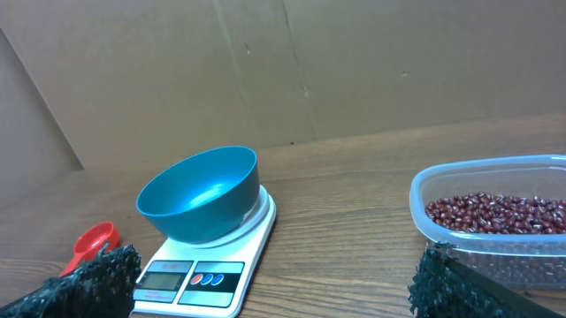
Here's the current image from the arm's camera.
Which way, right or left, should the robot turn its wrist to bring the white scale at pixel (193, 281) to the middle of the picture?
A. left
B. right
A.
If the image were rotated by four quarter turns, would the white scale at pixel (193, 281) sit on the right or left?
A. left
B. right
A.
